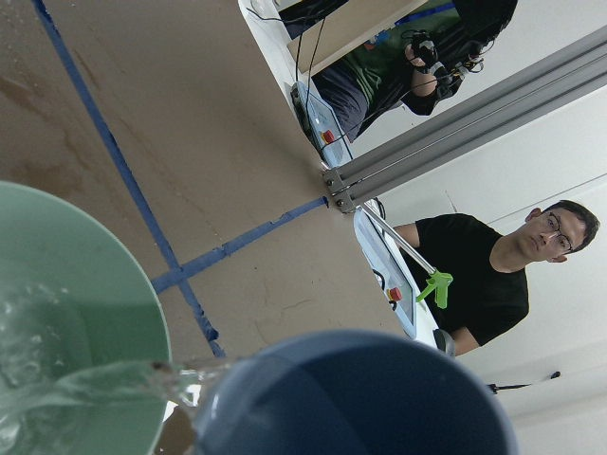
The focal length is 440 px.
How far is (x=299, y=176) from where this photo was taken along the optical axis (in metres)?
0.558

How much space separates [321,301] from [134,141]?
24.6 cm

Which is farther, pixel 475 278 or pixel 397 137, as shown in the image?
pixel 475 278

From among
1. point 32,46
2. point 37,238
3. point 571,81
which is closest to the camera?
point 37,238

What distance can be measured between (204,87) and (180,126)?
0.291ft

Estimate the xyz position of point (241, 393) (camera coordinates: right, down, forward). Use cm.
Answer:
(-2.7, 7.2, 18.9)

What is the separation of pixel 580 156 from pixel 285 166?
223.4 centimetres

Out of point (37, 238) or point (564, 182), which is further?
point (564, 182)

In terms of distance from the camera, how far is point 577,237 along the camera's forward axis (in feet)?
4.723

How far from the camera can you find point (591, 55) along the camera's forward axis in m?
0.500

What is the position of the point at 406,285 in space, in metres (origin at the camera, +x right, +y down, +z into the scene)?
(0.256, 0.150, 1.103)

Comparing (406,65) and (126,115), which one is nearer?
(126,115)

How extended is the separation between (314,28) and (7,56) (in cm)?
107.4

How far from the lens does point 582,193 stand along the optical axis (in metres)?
2.247

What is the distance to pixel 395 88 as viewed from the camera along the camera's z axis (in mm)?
1590

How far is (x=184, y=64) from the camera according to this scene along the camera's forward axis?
1.363 feet

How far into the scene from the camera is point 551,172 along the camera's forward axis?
227.9cm

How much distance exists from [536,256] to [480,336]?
0.335m

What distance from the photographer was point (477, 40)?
3.695ft

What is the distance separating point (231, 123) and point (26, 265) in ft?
0.984

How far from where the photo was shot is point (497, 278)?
5.082 ft

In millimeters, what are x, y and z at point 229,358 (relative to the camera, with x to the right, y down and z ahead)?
(-50, 87, 288)

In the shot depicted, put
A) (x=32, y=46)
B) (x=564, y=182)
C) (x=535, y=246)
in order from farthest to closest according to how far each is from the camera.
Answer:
(x=564, y=182) > (x=535, y=246) > (x=32, y=46)
